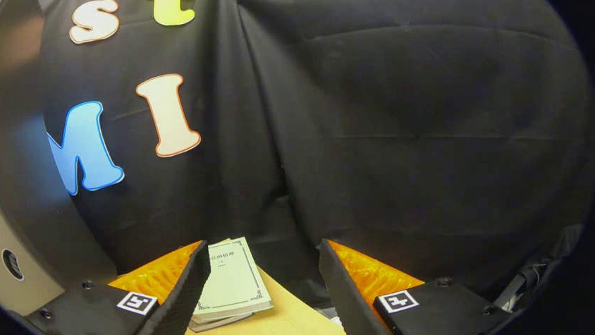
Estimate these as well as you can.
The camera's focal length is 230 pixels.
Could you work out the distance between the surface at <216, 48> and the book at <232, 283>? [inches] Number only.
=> 31.4
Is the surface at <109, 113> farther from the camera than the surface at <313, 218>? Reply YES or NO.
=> NO.
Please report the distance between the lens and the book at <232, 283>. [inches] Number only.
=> 16.1
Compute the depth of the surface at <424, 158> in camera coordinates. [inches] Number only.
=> 21.6
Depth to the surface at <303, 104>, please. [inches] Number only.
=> 25.6
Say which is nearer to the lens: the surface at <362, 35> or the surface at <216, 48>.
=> surface at <362, 35>
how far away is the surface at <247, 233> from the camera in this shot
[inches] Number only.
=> 30.0
